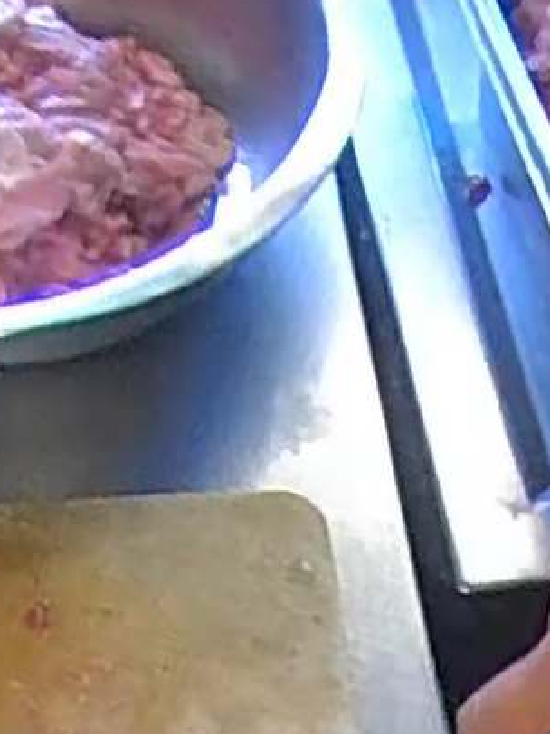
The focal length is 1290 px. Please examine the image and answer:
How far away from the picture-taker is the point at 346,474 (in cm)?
57.4

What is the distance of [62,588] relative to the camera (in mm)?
514

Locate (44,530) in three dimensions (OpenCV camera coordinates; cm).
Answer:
(-9.7, 6.8, 53.3)

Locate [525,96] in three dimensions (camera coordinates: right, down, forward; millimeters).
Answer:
(112, -121, 614)

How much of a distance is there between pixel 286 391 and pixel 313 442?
27 millimetres

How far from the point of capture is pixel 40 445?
24.03 inches

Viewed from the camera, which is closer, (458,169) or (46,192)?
(46,192)

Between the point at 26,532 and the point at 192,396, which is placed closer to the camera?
the point at 26,532

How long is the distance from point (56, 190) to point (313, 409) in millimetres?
155

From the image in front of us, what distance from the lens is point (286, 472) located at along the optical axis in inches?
22.67

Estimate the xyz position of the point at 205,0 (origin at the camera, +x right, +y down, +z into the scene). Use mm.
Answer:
(-37, -187, 690)

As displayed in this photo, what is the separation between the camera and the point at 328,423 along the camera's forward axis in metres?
0.594

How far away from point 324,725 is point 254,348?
7.38 inches

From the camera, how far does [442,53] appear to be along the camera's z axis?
787 millimetres

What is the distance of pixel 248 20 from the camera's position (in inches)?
26.17

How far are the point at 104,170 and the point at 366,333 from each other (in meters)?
0.146

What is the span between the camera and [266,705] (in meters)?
0.490

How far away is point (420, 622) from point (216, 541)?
0.296 ft

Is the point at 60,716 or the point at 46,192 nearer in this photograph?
the point at 60,716

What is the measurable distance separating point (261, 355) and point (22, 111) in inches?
6.40

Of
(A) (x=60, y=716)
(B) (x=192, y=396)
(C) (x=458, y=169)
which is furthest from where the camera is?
(C) (x=458, y=169)

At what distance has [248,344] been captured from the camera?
0.598 meters

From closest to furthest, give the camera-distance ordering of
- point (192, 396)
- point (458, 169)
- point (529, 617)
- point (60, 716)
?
point (60, 716) → point (529, 617) → point (192, 396) → point (458, 169)
